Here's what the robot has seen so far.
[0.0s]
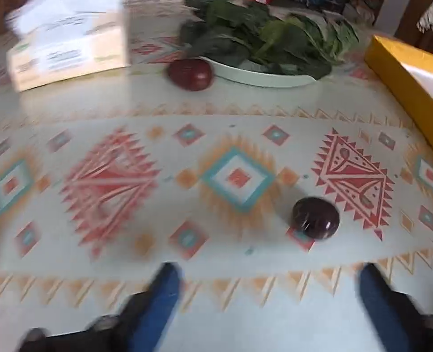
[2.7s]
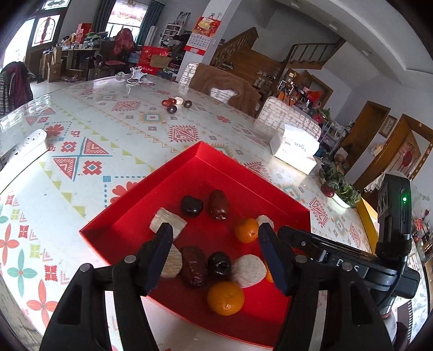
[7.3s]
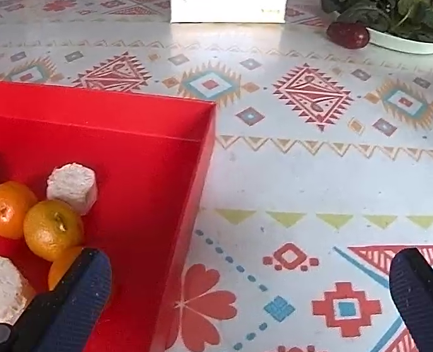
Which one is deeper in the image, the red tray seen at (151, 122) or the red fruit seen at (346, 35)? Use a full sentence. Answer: Of the red fruit seen at (346, 35) and the red tray seen at (151, 122), the one with the larger depth is the red fruit.
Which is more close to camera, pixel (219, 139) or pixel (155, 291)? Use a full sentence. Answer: Of pixel (219, 139) and pixel (155, 291), the shallower in depth is pixel (155, 291).
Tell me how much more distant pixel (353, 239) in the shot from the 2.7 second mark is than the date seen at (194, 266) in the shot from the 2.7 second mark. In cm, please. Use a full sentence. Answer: The depth of pixel (353, 239) in the shot from the 2.7 second mark minus the depth of the date seen at (194, 266) in the shot from the 2.7 second mark comes out to 19.4 cm.
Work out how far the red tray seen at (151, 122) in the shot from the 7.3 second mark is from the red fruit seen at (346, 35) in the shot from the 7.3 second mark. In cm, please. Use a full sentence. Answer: Measured in 3D, the distance from the red tray seen at (151, 122) in the shot from the 7.3 second mark to the red fruit seen at (346, 35) in the shot from the 7.3 second mark is 26.0 cm.
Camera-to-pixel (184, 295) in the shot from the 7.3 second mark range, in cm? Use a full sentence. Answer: Pixel (184, 295) in the shot from the 7.3 second mark appears at a camera distance of 19.5 cm.
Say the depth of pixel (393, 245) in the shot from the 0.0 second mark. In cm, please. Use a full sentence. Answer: The camera sees pixel (393, 245) in the shot from the 0.0 second mark at a depth of 15.8 cm.
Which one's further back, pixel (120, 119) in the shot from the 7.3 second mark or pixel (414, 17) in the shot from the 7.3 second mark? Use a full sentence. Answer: Of pixel (120, 119) in the shot from the 7.3 second mark and pixel (414, 17) in the shot from the 7.3 second mark, the camera is farther from pixel (414, 17) in the shot from the 7.3 second mark.
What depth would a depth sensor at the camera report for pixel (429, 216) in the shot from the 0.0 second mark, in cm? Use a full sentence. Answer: The depth of pixel (429, 216) in the shot from the 0.0 second mark is 17.4 cm.
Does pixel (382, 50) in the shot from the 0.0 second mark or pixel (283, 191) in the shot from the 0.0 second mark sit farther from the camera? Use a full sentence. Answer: Of pixel (382, 50) in the shot from the 0.0 second mark and pixel (283, 191) in the shot from the 0.0 second mark, the camera is farther from pixel (382, 50) in the shot from the 0.0 second mark.
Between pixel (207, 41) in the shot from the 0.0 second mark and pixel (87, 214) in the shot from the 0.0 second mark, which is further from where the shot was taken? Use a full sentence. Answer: As for pixel (87, 214) in the shot from the 0.0 second mark and pixel (207, 41) in the shot from the 0.0 second mark, the farther away is pixel (207, 41) in the shot from the 0.0 second mark.
